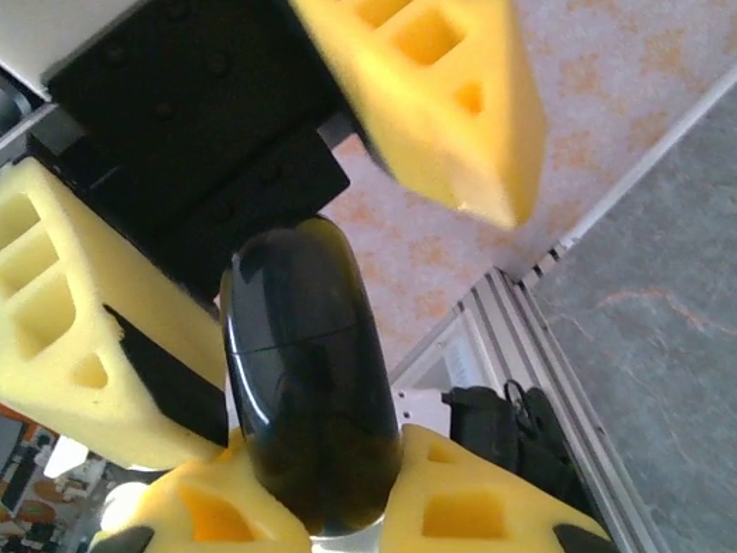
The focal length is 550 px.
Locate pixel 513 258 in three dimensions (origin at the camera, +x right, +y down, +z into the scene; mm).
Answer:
(200, -25, 771)

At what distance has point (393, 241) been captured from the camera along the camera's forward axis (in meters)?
0.740

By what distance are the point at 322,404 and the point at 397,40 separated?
58 millimetres

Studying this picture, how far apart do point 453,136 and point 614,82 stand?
2.144 feet

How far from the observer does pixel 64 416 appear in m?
0.078

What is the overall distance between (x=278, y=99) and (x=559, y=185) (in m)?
0.639

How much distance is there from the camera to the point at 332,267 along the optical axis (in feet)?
0.254

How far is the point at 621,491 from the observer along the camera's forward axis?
47.5 centimetres

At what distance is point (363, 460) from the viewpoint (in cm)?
7.5

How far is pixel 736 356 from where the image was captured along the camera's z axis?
1.457ft

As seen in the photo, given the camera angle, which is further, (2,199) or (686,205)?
(686,205)

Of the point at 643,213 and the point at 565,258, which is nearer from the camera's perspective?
the point at 643,213

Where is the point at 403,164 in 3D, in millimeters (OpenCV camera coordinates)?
(7, -22, 110)

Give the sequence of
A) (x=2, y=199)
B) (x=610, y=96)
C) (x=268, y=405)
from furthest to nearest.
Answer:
(x=610, y=96)
(x=2, y=199)
(x=268, y=405)

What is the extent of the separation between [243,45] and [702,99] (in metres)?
0.639

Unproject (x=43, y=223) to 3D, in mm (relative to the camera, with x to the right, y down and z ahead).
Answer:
(-56, -9, 92)

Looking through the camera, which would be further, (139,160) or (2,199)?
(139,160)

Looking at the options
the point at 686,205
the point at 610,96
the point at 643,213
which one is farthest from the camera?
the point at 610,96

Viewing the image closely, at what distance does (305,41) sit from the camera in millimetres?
126

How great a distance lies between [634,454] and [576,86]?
40.4 cm

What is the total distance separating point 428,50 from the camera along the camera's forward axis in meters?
0.088

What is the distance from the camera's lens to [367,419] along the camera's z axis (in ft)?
0.244

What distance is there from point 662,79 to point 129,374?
720mm
